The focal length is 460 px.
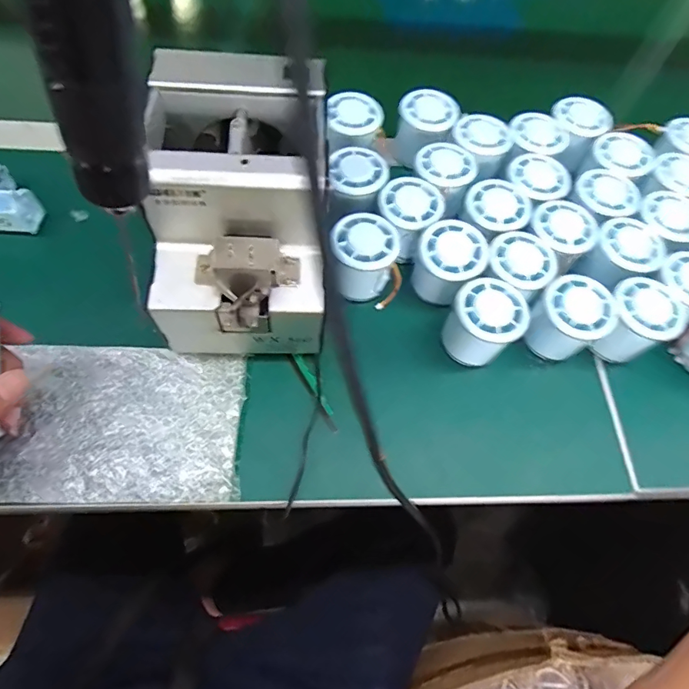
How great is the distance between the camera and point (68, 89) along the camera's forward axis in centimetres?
17.1

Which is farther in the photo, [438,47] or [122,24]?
[438,47]

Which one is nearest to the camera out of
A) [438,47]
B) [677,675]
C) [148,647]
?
[677,675]

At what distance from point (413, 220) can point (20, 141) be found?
0.430 m

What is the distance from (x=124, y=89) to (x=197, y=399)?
243 mm

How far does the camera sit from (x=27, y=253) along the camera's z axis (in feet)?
1.500

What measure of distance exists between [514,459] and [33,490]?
0.392 m

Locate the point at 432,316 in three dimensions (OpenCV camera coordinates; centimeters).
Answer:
(8.1, -2.6, 42.6)

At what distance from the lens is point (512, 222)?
0.408 m

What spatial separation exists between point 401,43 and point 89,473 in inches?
27.91

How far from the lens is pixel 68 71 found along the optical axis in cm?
16.6

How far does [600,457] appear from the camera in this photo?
1.383ft

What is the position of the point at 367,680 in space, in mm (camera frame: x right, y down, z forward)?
(23, 337, 464)

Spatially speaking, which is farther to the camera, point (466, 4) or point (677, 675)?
point (466, 4)

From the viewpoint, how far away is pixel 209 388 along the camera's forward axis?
377 millimetres

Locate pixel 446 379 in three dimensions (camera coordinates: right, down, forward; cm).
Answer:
(9.3, 3.2, 42.5)

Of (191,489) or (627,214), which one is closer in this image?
(191,489)

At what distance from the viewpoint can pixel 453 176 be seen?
0.427m

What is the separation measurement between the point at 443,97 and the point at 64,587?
0.720m

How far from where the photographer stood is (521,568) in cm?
93.3

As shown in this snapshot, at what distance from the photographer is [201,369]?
0.385 meters

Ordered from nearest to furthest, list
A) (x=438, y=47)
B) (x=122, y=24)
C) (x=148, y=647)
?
(x=122, y=24), (x=148, y=647), (x=438, y=47)

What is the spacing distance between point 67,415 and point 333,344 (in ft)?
0.722
